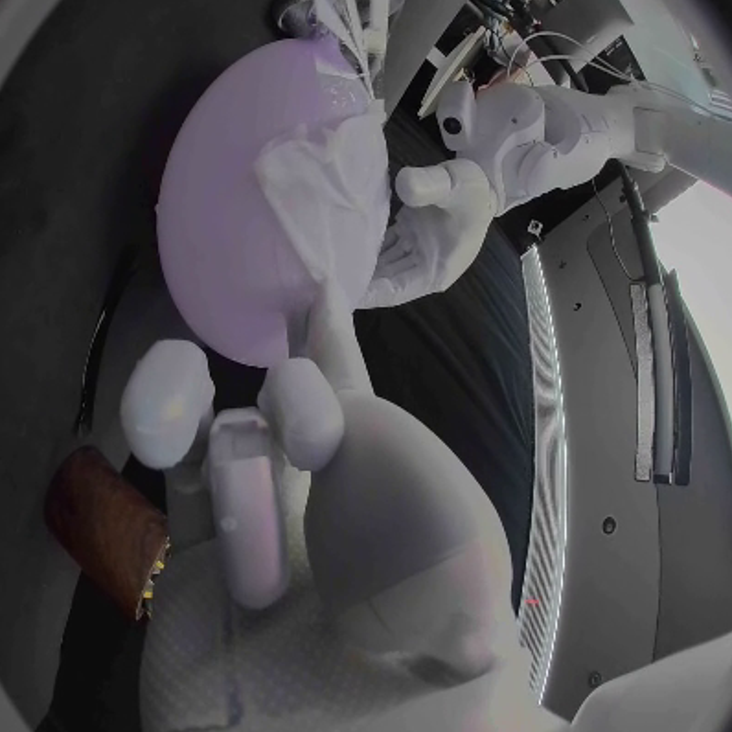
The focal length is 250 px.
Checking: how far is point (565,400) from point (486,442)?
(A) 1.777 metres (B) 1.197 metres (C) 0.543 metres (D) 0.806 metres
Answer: (D) 0.806 metres
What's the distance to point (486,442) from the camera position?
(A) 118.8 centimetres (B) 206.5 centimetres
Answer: (A) 118.8 centimetres
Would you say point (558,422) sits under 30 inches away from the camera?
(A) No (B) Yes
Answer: (A) No
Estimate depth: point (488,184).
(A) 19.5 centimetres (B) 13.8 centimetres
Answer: (A) 19.5 centimetres
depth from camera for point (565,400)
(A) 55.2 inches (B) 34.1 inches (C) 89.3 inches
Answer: (A) 55.2 inches
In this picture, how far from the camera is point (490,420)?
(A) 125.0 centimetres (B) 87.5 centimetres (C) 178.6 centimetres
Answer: (A) 125.0 centimetres
